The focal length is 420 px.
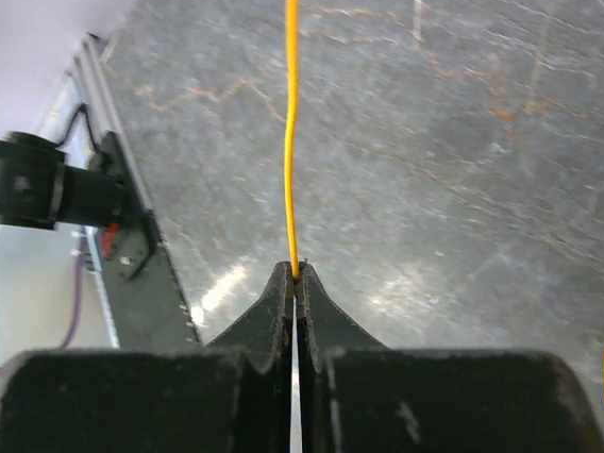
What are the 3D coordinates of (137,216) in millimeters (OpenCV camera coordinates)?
(-179, -11, 450)

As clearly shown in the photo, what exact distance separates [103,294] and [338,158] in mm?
343

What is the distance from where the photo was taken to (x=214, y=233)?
0.380 metres

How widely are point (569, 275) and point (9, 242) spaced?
820 mm

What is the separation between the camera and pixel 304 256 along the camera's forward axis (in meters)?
0.312

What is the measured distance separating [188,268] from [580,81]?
1.091 ft

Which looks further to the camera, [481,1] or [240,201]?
[240,201]

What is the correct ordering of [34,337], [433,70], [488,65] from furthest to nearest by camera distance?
[34,337], [433,70], [488,65]

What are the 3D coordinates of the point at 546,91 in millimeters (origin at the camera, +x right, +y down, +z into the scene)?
(133, -73, 224)

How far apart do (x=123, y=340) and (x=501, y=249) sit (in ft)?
1.262

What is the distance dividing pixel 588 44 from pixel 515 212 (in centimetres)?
9.4

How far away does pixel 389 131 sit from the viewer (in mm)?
281

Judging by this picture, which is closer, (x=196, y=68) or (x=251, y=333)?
(x=251, y=333)

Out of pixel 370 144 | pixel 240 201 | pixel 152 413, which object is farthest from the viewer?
pixel 240 201

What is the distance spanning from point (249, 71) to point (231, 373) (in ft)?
1.250

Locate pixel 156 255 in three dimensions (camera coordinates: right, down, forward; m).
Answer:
(-0.150, 0.030, 0.428)

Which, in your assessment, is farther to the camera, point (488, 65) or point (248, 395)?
point (488, 65)

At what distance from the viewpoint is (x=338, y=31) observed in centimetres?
32.0

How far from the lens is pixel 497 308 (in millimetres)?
225

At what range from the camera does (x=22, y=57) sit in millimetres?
608

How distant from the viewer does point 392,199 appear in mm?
272

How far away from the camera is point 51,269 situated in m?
0.589

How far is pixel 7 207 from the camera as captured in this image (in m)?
0.365
